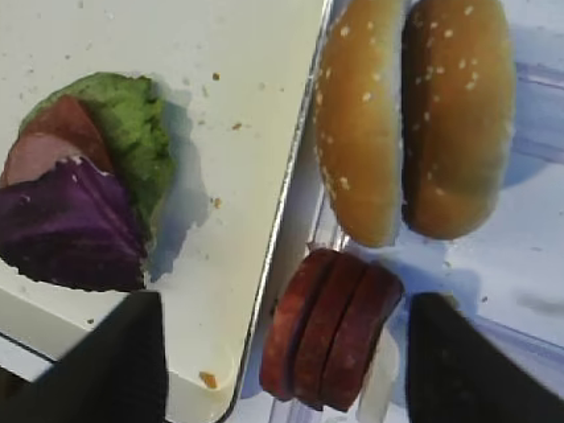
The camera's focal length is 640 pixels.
> Please determine whether the point at (168,153) is closer to the camera than the point at (481,35).
no
> How much distance lies between the point at (258,192) and the point at (481,35), point to point?
around 15.0 centimetres
> The point at (258,192) is how far from the camera?
around 31.1 centimetres
> distance camera the point at (379,333)
around 24.9 centimetres
> How far is the point at (522,118) from where the picture was taken?
around 25.9 centimetres
